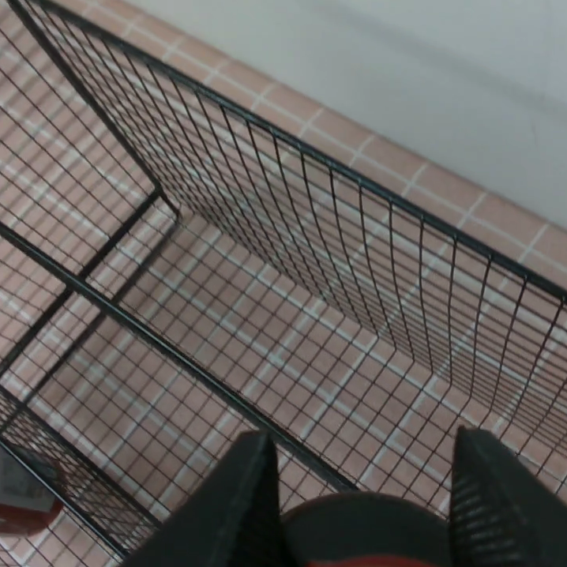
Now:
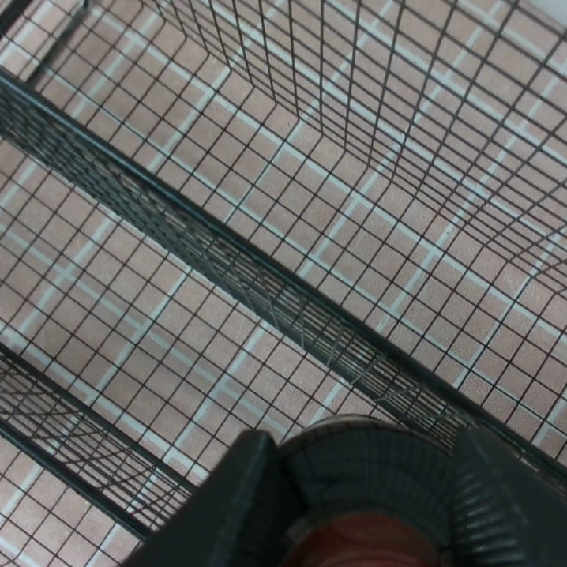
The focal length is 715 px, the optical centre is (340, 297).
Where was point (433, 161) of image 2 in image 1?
[418, 322]
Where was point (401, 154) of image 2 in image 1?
[392, 317]
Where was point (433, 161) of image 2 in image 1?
[417, 322]
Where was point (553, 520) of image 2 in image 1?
on the gripper
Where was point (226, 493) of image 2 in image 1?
on the gripper
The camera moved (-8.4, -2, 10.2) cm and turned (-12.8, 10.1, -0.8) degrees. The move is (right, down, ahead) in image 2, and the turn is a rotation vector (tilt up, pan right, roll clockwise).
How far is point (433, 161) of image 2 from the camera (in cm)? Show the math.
Same point in image 1: (418, 322)
Lens distortion: small
Without the rotation = (418, 322) rotated by (12.8, -10.1, 0.8) degrees = (292, 161)
Disparity in x = 292 - 433 = -141 px
Pixels from centre = 292 - 340 = -48 px
Depth = (focal length * move right - pixels from centre * move ahead) / disparity = (715 * (-8.4) - (-48) * 10.2) / (-141) = (-6006 - (-489.6)) / (-141) = -5516.4 / (-141) = 39.1 cm
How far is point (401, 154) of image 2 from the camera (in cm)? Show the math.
Same point in image 1: (392, 317)
Lens distortion: small
Without the rotation = (392, 317) rotated by (12.8, -10.1, 0.8) degrees = (266, 155)
Disparity in x = 266 - 401 = -135 px
Pixels from centre = 266 - 340 = -74 px
Depth = (focal length * move right - pixels from centre * move ahead) / disparity = (715 * (-8.4) - (-74) * 10.2) / (-135) = (-6006 - (-754.8)) / (-135) = -5251.2 / (-135) = 38.9 cm
